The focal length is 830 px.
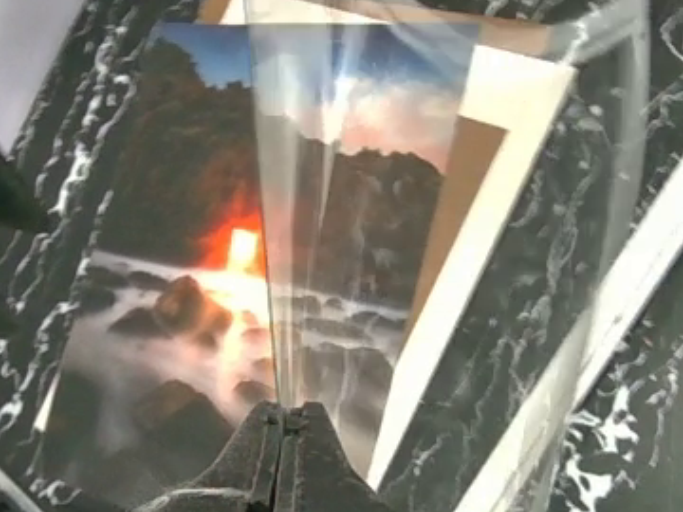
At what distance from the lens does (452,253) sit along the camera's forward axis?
53.3 cm

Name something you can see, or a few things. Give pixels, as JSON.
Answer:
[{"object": "clear pane", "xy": [376, 105]}]

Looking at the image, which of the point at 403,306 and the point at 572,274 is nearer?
the point at 572,274

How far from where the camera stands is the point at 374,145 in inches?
22.05

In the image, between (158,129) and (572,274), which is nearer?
(572,274)

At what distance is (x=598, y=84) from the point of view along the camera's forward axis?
523 millimetres

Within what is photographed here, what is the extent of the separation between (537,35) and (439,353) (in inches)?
8.60

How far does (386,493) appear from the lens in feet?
1.705

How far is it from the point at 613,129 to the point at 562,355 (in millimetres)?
142

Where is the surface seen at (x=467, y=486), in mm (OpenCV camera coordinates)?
(77, 142, 497)

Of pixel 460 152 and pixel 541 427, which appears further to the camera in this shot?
pixel 460 152

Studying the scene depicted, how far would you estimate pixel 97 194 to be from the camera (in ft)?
2.349

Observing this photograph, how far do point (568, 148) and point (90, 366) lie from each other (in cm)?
40.9

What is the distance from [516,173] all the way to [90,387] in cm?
37.8

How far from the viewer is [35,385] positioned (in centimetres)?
69.4

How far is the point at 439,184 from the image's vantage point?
543 millimetres

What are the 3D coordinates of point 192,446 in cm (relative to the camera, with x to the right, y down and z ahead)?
(-11.0, 14.1, 59.8)

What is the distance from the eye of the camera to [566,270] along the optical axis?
498 mm
